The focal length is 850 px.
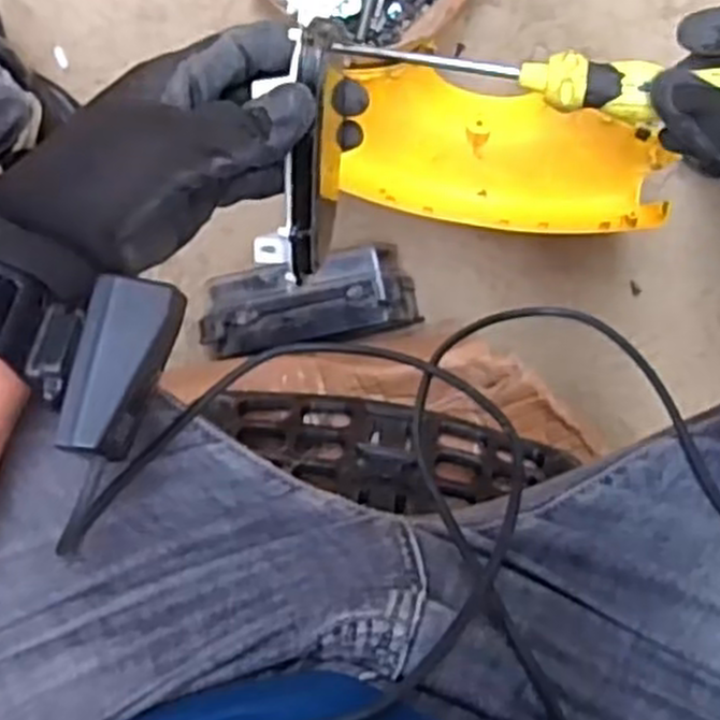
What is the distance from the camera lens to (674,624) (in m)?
0.378

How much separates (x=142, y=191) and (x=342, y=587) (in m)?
0.187

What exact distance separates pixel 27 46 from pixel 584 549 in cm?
65.2

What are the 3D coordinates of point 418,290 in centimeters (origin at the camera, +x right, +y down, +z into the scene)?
(5.6, -6.6, 79.9)

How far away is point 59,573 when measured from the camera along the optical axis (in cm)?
37.6

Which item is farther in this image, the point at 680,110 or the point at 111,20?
the point at 111,20

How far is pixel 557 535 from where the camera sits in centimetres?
41.5

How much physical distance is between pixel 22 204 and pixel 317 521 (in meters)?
0.196

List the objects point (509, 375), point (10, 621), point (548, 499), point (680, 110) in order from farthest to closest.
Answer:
point (509, 375), point (548, 499), point (10, 621), point (680, 110)

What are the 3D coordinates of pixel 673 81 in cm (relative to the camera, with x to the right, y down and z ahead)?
(13.1, -11.7, 33.5)

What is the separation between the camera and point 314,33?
350mm

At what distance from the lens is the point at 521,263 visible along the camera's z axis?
2.580 feet

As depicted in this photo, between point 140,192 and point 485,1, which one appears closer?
point 140,192

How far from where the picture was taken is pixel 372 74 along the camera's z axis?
69.2cm

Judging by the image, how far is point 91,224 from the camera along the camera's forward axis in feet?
1.116

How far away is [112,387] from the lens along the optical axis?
13.47 inches

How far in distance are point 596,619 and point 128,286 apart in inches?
9.68

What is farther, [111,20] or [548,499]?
[111,20]

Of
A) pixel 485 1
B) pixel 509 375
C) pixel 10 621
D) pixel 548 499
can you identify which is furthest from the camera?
pixel 485 1

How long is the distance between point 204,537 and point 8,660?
0.085 metres

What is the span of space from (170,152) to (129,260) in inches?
2.28

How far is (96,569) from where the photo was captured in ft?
1.247

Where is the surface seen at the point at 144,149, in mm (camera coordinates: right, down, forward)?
(-82, -81, 331)
